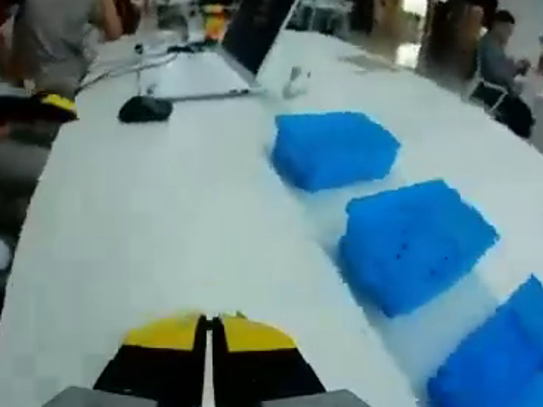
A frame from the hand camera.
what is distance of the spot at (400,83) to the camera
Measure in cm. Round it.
90
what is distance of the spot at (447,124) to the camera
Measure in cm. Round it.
68
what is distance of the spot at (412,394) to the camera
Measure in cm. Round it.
21
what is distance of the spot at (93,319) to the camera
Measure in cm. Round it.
22
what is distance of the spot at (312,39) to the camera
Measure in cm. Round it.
137
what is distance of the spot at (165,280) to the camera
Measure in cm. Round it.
27
